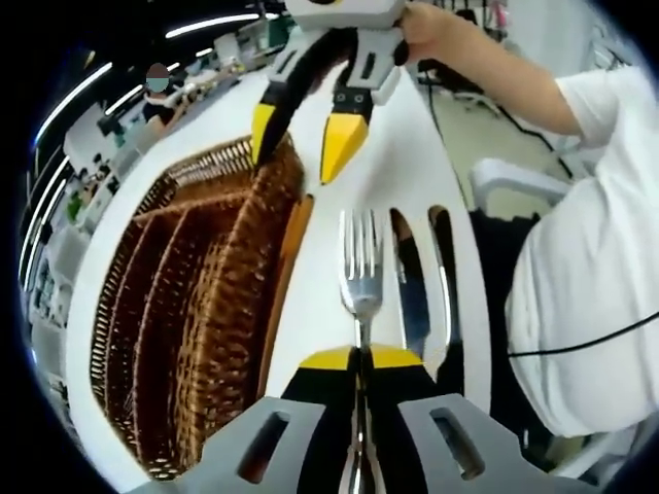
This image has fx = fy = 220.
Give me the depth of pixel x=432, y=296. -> 13.6 centimetres.
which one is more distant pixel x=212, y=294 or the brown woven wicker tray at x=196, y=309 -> The brown woven wicker tray at x=196, y=309.
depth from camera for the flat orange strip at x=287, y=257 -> 16.2 centimetres.
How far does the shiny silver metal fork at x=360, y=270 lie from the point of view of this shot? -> 14.5 centimetres.
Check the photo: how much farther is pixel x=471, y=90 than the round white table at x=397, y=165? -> 150.6 centimetres.
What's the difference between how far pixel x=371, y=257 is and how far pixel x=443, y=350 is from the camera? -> 3.2 centimetres.
